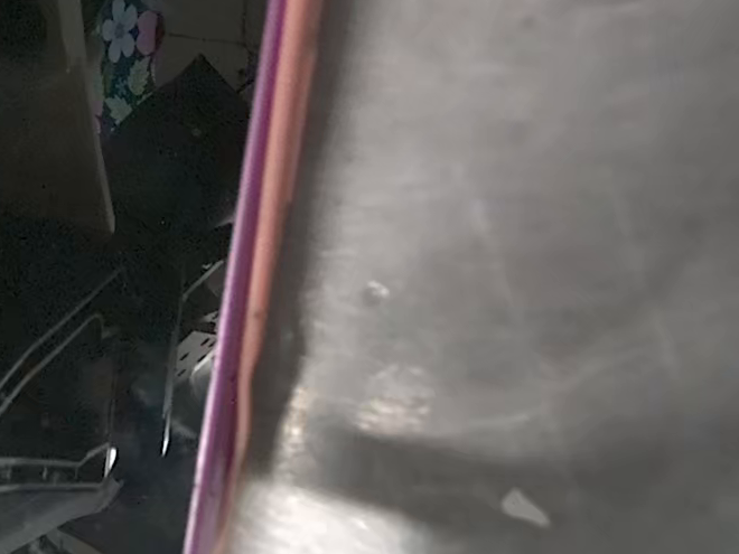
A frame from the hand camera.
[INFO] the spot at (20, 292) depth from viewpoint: 0.113 m.
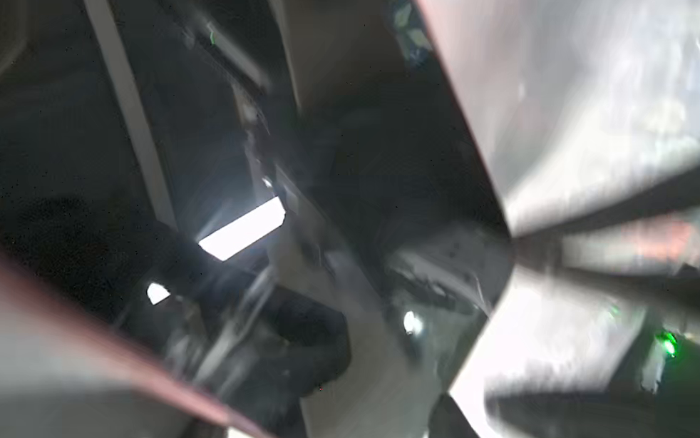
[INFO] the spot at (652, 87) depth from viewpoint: 0.241 m.
